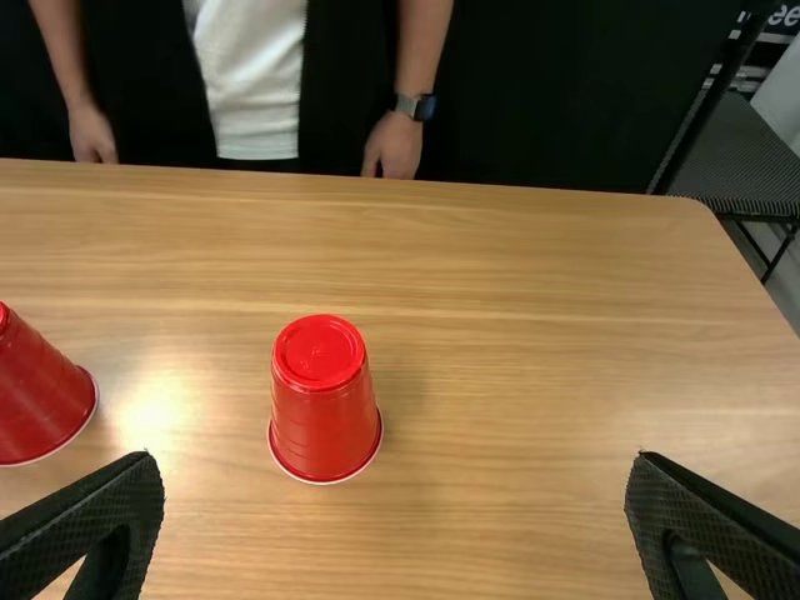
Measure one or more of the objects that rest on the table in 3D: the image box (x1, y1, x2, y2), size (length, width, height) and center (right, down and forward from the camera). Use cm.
red plastic cup: [268, 315, 382, 484]; [7.7, 7.4, 11.5]; [-5.3, 8.2, 36.0] cm

